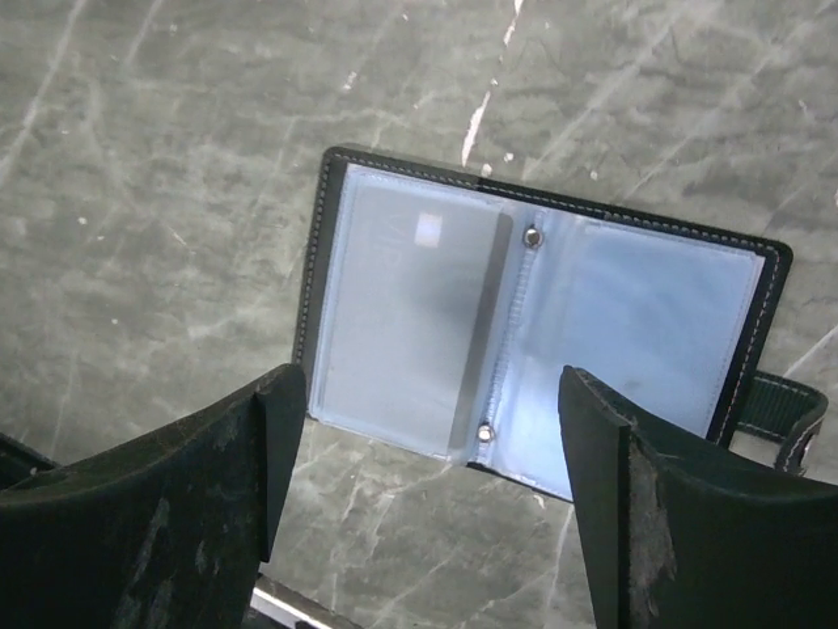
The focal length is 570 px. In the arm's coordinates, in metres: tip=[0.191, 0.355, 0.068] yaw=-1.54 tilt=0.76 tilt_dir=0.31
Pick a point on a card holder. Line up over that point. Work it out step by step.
Card holder: at (482, 282)
Where the gripper would land: (476, 344)
Gap right in the image ~ 0.003 m
Gap up in the image ~ 0.022 m
Image right, in the arm's axes = (cos(yaw), sin(yaw)) = (cos(-1.54), sin(-1.54)) = (0.031, -1.000)
Image up, in the arm's axes = (-sin(yaw), cos(yaw)) = (1.000, 0.031)
Move = gap right * image right + gap up * image up = 0.003 * (0.031, -1.000) + 0.022 * (1.000, 0.031) = (0.022, -0.002) m
Goal = tip + move = (0.191, 0.355) + (0.022, -0.002) = (0.213, 0.353) m
Distance to move = sqrt(0.022**2 + (-0.002)**2) = 0.022 m
Already lined up (within 0.02 m)? 0.022 >= 0.02, so no
